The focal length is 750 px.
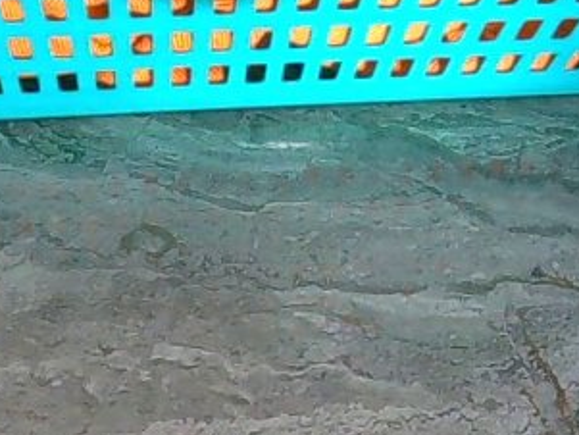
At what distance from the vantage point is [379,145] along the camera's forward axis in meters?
0.234

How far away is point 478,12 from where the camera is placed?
21.2cm

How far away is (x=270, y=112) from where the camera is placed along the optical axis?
239mm

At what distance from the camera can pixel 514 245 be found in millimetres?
211

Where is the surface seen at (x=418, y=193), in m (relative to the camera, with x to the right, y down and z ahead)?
(0.036, -0.006, 0.221)

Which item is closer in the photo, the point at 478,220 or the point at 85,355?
the point at 85,355

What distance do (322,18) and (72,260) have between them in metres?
0.090

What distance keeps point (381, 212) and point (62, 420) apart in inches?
4.10

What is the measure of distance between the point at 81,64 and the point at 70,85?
1.1 centimetres

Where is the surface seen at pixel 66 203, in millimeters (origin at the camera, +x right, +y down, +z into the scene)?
(-62, -4, 204)

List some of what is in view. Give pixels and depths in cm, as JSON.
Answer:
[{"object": "basket wall", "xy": [247, 6], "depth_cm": 19.5}]

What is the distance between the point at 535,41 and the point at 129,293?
0.134 meters

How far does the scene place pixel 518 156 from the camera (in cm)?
23.6

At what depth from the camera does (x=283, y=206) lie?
0.695ft

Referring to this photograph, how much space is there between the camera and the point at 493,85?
0.791 ft

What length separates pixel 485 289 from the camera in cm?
19.9

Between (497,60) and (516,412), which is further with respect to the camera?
(497,60)

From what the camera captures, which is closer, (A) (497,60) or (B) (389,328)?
(B) (389,328)
